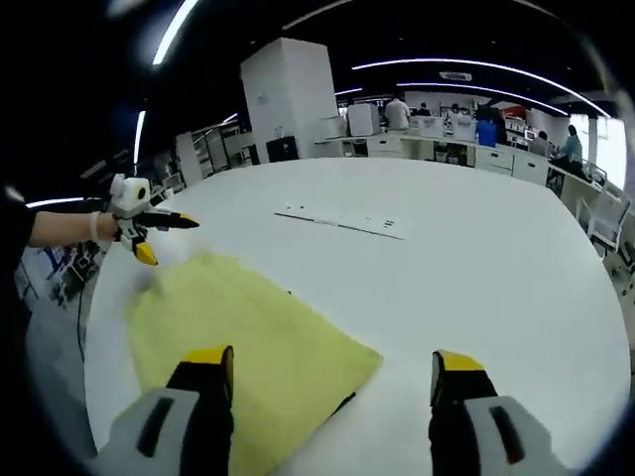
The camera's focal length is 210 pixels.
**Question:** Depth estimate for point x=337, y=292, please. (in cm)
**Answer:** It's 22.7 cm away.

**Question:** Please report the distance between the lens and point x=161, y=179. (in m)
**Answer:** It's 4.001 m away.

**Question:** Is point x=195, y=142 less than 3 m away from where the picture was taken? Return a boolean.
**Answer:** False

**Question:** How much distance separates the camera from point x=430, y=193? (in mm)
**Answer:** Point x=430, y=193 sits about 425 mm away.

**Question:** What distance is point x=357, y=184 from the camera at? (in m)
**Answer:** About 0.533 m.

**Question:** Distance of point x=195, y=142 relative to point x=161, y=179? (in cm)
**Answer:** Roughly 147.5 cm in a straight line.

